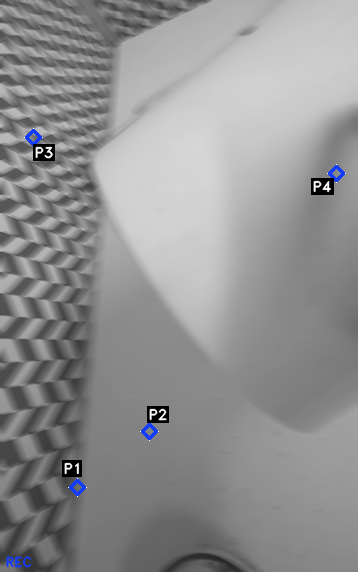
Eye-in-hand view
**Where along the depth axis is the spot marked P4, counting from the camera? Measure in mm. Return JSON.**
{"value_mm": 79}

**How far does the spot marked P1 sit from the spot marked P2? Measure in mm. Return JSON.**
{"value_mm": 116}

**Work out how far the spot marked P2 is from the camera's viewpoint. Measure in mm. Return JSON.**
{"value_mm": 364}

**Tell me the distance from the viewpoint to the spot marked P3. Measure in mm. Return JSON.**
{"value_mm": 412}

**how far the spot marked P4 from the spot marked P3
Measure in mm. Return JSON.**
{"value_mm": 466}

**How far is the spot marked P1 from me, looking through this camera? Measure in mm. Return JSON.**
{"value_mm": 403}

